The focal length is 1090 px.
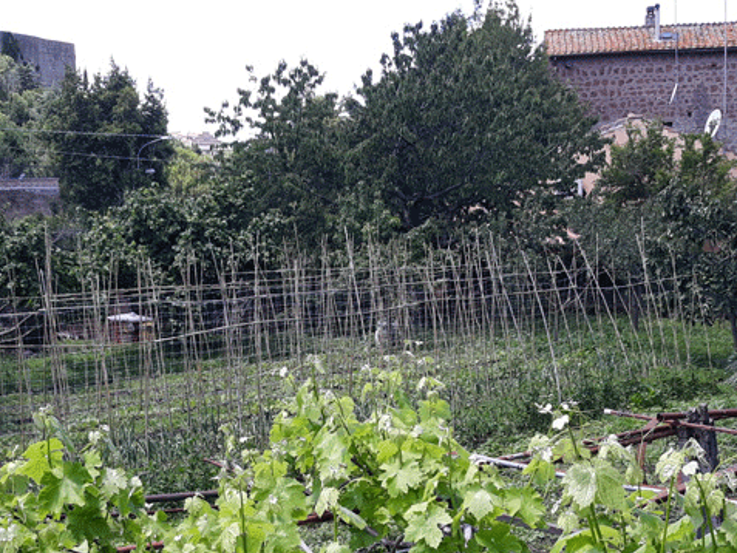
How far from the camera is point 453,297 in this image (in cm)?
1165

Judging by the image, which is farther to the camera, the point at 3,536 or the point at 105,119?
the point at 105,119

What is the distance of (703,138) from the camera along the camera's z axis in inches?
764

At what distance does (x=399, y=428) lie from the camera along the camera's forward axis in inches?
128

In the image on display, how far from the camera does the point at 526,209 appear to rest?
18.7 meters

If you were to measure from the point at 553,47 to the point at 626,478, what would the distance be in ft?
89.0

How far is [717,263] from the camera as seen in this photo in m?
15.3

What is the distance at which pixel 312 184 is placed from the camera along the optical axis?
1803 cm

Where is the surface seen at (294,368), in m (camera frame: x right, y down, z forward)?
(-0.65, 0.81, 9.44)

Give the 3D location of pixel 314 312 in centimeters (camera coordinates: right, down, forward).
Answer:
(-66, 45, 1329)

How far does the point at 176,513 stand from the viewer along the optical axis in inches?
230

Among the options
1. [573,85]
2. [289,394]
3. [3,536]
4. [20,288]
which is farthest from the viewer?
[573,85]

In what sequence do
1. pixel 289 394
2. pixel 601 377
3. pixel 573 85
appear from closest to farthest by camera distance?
pixel 289 394 → pixel 601 377 → pixel 573 85

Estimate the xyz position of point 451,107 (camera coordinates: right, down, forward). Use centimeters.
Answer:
(137, -277, 1825)

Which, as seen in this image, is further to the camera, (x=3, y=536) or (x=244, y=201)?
(x=244, y=201)

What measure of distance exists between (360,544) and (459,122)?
50.8ft

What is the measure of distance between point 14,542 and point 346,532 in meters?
1.07

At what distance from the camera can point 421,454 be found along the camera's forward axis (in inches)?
121

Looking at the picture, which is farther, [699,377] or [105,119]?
[105,119]

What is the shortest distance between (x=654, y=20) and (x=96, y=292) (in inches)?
896

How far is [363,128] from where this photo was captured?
18.4 m

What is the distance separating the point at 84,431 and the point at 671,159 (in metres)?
14.6

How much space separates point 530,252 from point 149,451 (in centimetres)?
1000
